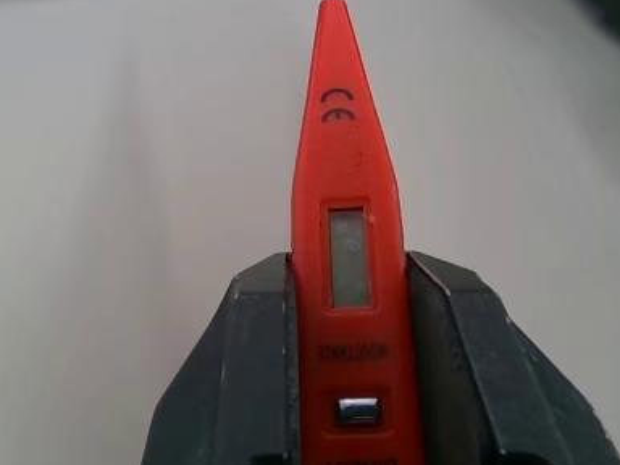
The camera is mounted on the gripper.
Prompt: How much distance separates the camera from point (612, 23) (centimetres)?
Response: 20.4 centimetres

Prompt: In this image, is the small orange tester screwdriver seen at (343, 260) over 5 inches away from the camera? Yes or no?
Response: no

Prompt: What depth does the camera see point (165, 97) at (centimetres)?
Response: 17.7 centimetres

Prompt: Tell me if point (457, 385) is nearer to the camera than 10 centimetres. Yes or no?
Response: yes

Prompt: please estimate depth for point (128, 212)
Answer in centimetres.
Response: 15.1 centimetres

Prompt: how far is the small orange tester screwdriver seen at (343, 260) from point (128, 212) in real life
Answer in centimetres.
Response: 8.0 centimetres

